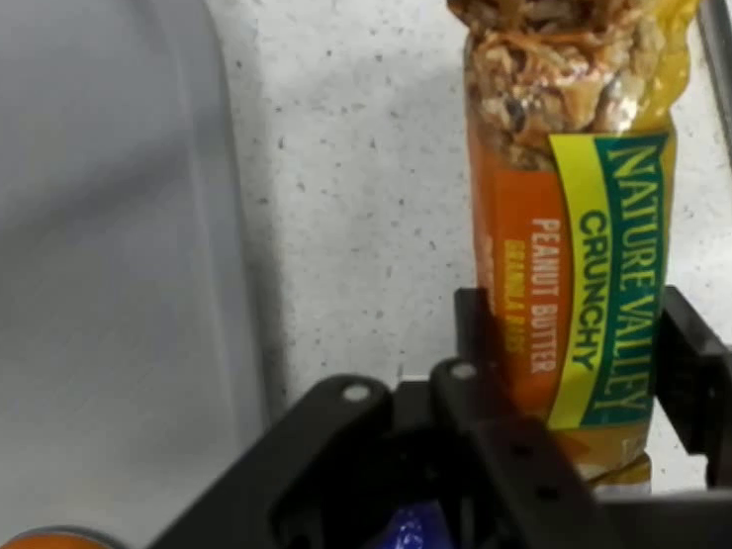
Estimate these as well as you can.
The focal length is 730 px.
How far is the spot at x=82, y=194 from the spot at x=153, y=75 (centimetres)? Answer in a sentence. The spot at x=82, y=194 and the spot at x=153, y=75 are 4.2 centimetres apart.
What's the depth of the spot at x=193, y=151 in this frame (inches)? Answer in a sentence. Seen from the camera, the spot at x=193, y=151 lies at a depth of 8.2 inches.
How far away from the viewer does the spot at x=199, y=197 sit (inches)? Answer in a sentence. In this image, the depth of the spot at x=199, y=197 is roughly 8.5 inches.
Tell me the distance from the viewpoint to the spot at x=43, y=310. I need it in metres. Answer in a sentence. From the lens, the spot at x=43, y=310 is about 0.236 metres away.
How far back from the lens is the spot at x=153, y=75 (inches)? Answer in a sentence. Relative to the camera, the spot at x=153, y=75 sits at a depth of 7.9 inches.
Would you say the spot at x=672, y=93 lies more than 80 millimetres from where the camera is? Yep
